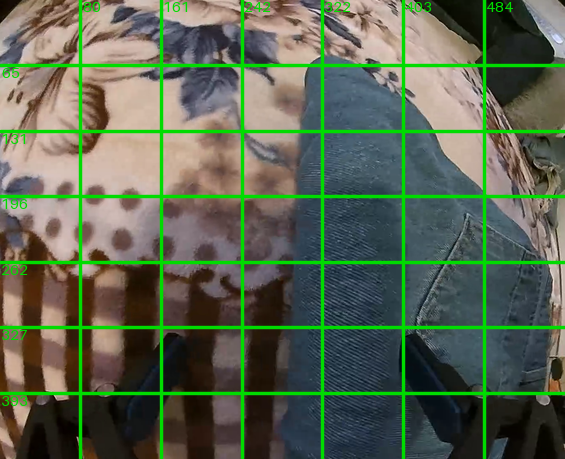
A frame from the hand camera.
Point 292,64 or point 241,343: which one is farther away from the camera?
The more distant is point 292,64.

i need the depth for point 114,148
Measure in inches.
I'd say 4.3 inches.

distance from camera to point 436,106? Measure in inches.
The depth is 8.4 inches.

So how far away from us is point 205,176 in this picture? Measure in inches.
It's roughly 4.9 inches from the lens.

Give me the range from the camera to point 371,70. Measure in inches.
About 7.5 inches.

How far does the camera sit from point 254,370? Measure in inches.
It's about 4.4 inches away.

